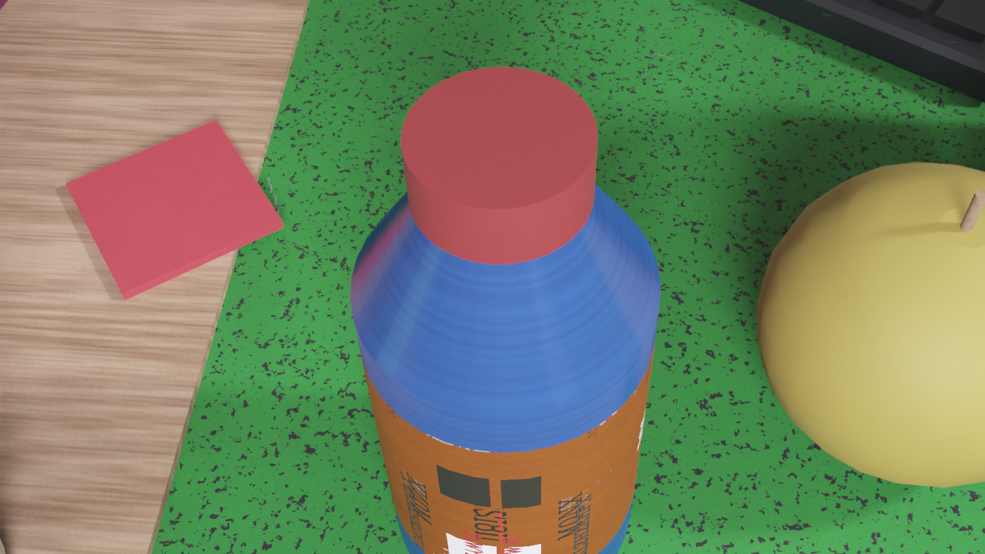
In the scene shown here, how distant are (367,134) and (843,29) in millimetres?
150

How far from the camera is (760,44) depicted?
14.41 inches

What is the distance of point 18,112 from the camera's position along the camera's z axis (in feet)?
1.162

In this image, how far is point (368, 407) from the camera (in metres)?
0.290

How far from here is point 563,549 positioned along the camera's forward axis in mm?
235

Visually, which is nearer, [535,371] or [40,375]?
[535,371]

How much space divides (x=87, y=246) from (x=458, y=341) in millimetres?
173

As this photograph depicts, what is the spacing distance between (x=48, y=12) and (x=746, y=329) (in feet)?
0.817

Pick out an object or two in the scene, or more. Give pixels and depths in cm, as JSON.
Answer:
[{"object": "bottle", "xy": [506, 325], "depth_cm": 18.3}]

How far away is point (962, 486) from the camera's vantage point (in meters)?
0.272

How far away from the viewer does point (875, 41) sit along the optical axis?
0.354 metres

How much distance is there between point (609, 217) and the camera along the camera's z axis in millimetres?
193

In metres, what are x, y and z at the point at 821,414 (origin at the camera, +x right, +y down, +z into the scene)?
(0.069, 0.029, 0.245)

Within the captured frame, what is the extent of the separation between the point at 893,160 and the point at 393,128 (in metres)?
0.147

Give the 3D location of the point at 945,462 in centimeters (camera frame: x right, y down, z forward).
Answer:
(9.3, 3.8, 23.7)

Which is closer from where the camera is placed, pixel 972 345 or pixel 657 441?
pixel 972 345

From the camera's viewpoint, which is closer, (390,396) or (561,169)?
(561,169)

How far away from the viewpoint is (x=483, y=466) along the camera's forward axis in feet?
0.668
